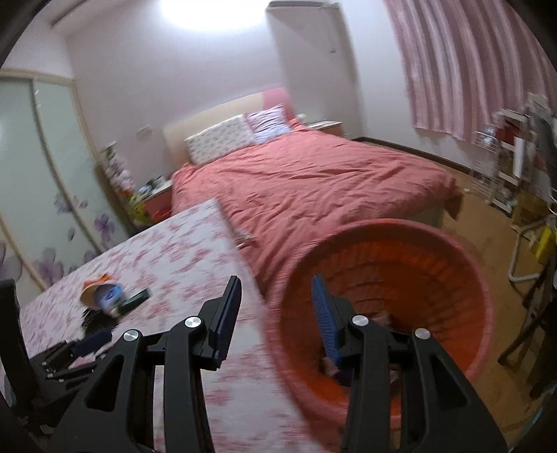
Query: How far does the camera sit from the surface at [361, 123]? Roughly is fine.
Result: 2.7 m
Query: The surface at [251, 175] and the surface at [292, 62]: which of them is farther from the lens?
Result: the surface at [292, 62]
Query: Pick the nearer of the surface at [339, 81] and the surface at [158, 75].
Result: the surface at [158, 75]
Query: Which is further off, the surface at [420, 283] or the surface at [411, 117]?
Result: the surface at [411, 117]
